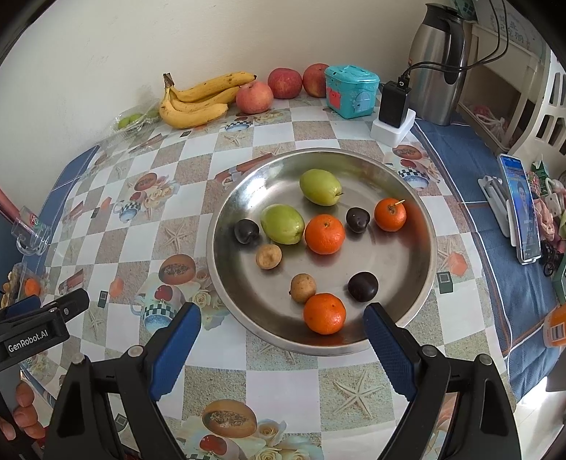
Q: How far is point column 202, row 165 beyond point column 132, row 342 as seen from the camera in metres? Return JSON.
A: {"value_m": 0.135}
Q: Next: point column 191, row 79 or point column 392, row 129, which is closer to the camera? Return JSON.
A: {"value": "point column 392, row 129"}
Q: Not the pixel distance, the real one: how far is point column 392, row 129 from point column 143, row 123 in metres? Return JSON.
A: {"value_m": 0.509}
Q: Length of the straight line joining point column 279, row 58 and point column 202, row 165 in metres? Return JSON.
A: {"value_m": 0.337}
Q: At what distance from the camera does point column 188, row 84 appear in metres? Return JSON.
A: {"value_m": 0.443}
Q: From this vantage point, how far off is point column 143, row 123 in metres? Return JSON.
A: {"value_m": 0.399}
